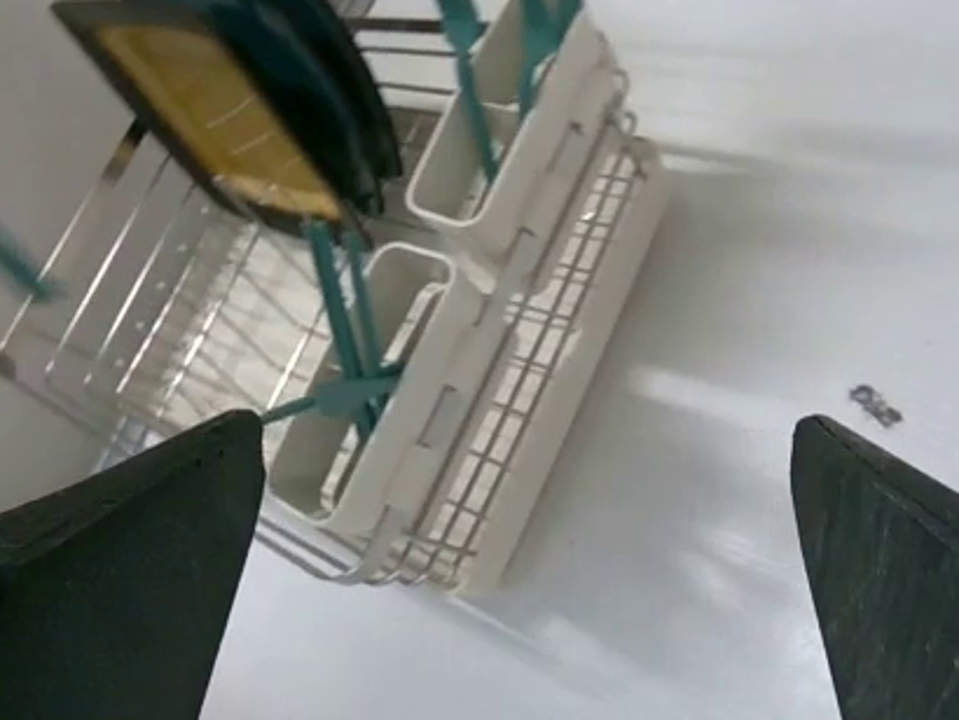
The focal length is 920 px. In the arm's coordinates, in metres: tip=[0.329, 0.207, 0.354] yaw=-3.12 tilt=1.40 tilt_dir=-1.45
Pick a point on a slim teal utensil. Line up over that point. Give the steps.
Slim teal utensil: pixel (541, 36)
Where the gripper would land: (926, 675)
Error right in the image ≈ -0.080 m
Error up in the image ≈ 0.246 m
Image right, in the arm's axes = (cos(yaw), sin(yaw)) = (cos(-3.12), sin(-3.12)) = (-1.000, -0.022)
Image up, in the arm's axes = (-sin(yaw), cos(yaw)) = (0.022, -1.000)
Move = error right × image right + error up × image up = -0.080 × (-1.000, -0.022) + 0.246 × (0.022, -1.000) = (0.085, -0.244) m
Target = tip + move = (0.329, 0.207) + (0.085, -0.244) = (0.414, -0.037) m
Length of the move = √(0.085² + (-0.244)²) = 0.258 m
Lined up to begin with (within 0.02 m)? 0.258 ≥ 0.02, so no
